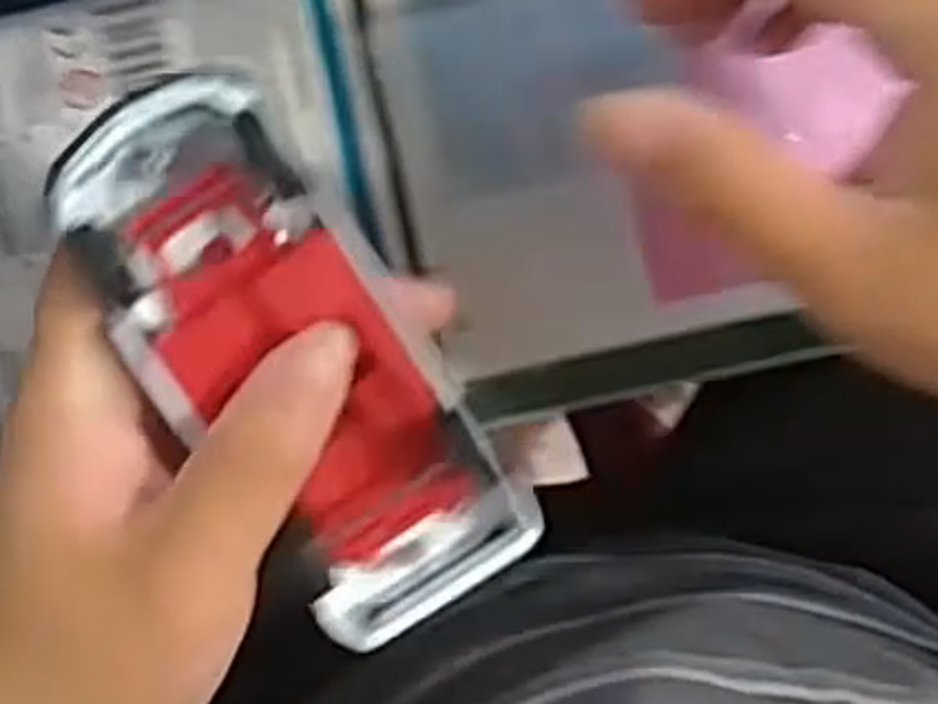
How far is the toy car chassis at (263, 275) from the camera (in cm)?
29.1
